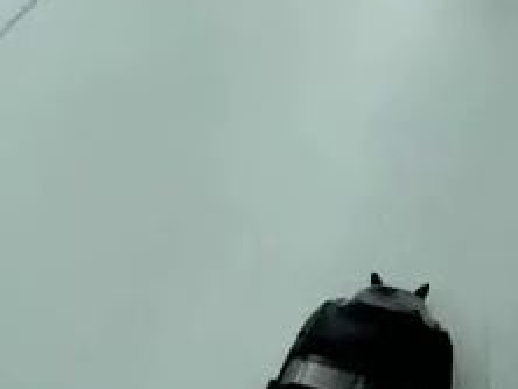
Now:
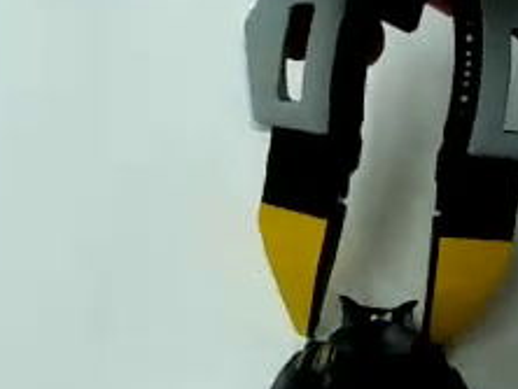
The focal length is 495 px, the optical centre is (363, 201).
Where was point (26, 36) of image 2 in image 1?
[134, 28]
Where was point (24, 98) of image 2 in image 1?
[129, 82]
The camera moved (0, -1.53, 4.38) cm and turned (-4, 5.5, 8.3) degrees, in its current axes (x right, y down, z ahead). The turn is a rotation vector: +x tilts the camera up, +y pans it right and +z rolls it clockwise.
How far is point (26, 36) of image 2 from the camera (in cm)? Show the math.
Match in image 1: (134, 28)
Lens distortion: too large to triangulate
Depth by eye ≈ 26.2 cm
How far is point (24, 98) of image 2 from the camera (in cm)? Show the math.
Match in image 1: (129, 82)
Lens distortion: too large to triangulate
Depth by eye ≈ 23.1 cm
